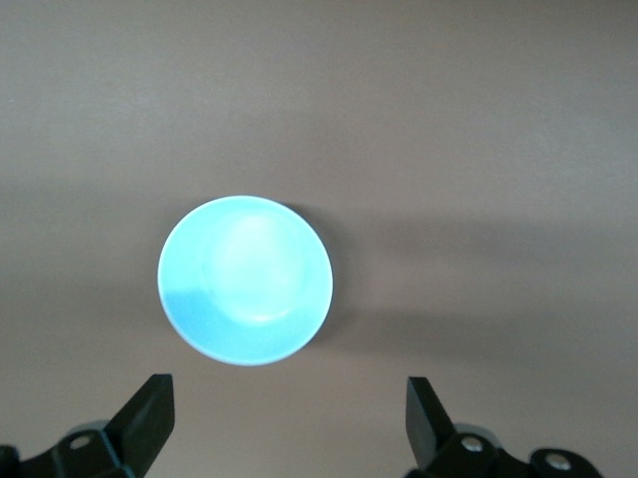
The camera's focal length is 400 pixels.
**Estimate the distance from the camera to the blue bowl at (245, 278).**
0.312 m

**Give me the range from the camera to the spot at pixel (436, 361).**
0.321 m

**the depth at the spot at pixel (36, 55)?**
0.287 m

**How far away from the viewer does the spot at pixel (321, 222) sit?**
0.304 m

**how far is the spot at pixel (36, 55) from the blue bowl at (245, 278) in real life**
0.222 m

